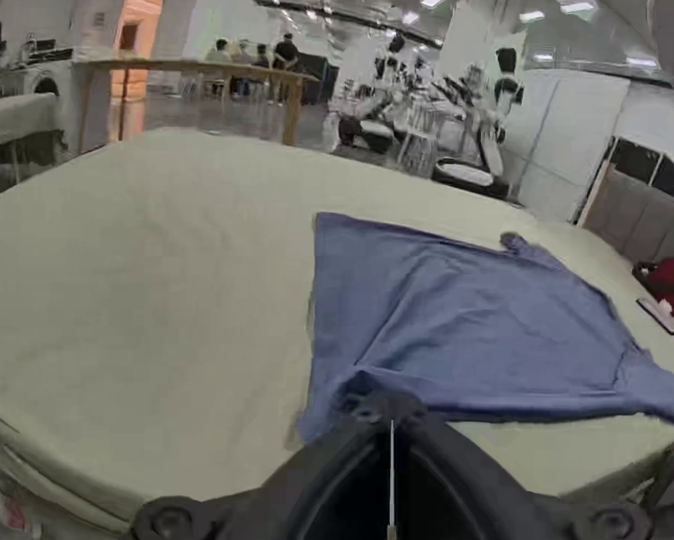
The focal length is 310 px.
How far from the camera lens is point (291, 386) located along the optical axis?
28.0 cm

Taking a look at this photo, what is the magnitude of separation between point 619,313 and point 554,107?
10.916 feet

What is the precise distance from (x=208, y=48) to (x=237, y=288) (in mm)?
7770

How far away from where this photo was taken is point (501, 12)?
4027 millimetres

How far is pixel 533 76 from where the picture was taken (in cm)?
296.1

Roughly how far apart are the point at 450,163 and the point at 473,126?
1.371 ft

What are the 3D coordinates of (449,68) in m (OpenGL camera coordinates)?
(1.967, 3.793, -4.843)

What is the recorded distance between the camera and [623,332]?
1.447 ft

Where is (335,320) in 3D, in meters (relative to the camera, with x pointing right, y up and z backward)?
(-0.002, -0.058, -0.364)

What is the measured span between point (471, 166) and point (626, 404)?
2.685m

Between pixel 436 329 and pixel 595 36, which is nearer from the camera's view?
pixel 436 329

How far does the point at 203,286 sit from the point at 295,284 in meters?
0.118

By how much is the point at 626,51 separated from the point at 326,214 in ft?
33.207

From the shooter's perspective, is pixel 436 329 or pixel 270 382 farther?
pixel 436 329

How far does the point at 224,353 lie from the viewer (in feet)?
0.976

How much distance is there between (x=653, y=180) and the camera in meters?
2.501

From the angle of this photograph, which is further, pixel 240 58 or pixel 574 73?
pixel 240 58

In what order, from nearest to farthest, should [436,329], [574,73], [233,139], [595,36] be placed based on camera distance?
[436,329], [233,139], [574,73], [595,36]

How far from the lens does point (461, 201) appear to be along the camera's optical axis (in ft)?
3.314

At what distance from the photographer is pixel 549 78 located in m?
2.662

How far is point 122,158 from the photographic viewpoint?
0.720 metres

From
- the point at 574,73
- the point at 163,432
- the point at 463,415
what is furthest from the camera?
the point at 574,73

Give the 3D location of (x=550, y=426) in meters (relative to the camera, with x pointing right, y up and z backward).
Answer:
(0.228, -0.180, -0.266)
